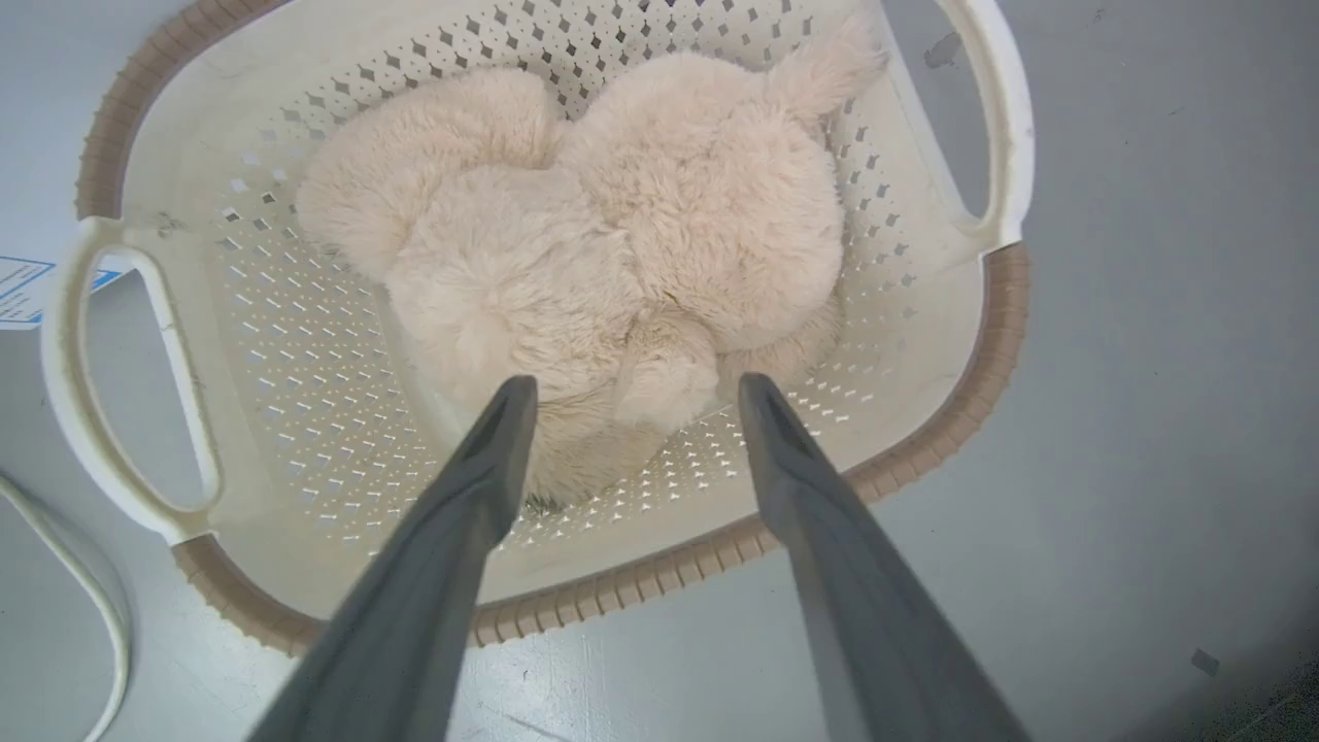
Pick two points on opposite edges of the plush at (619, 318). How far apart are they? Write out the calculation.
True size ≈ 16.5 cm
Opposite edges: (588, 106), (641, 465)
Size in the image = √((641 − 588)² + (465 − 106)²) = 363 px
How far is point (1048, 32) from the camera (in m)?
0.307
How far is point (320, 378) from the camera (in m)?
0.237
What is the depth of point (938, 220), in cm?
18.2
